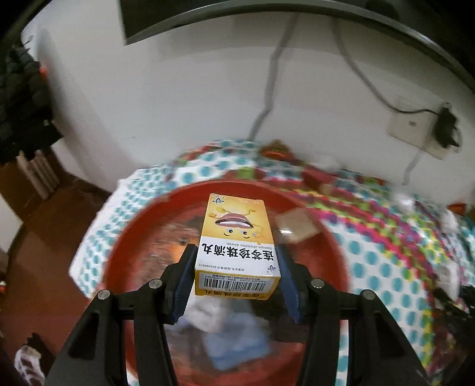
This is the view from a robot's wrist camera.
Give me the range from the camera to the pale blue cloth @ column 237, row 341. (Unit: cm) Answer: 14.7 centimeters
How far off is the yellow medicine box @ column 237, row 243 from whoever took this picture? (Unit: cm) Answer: 11.4 centimeters
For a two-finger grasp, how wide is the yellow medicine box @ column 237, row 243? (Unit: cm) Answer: 4.8 centimeters
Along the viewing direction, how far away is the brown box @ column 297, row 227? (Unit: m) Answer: 0.221 meters
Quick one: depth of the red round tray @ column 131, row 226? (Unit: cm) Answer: 25.2 centimeters
